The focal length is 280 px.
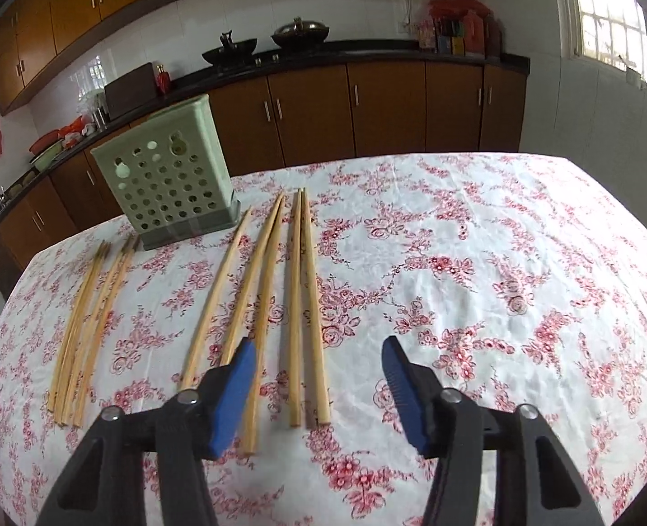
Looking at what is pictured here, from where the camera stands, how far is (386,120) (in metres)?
1.280

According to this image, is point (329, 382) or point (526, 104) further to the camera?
point (526, 104)

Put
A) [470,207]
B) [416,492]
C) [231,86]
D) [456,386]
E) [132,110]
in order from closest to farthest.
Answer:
[416,492] → [456,386] → [470,207] → [231,86] → [132,110]

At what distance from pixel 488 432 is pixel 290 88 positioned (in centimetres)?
138.3

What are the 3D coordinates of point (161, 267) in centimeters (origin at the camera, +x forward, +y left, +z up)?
(26.1, 17.2, -0.3)

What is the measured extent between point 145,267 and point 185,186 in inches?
4.05

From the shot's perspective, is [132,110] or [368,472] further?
[132,110]

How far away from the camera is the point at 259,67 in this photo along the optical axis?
1060mm

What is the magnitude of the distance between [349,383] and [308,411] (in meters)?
0.030

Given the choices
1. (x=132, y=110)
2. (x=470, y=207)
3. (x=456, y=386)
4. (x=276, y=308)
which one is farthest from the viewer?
(x=132, y=110)

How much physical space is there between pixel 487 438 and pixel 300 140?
4.675ft

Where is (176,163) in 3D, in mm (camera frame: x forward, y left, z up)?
(231, 142, 98)

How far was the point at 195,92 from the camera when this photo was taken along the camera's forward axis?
104.1cm

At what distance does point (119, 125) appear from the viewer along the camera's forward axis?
1026mm

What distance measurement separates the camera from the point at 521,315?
16.9cm

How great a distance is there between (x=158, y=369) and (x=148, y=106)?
59.14 inches

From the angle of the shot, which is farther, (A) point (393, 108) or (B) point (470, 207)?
(A) point (393, 108)

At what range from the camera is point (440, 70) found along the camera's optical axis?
108.9 cm

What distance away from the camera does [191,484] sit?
0.040m

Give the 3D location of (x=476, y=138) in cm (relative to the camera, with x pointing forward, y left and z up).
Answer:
(136.7, -91.6, 75.5)

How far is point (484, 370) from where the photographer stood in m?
0.146

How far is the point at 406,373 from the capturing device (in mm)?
89

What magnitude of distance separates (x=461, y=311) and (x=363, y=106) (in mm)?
1321
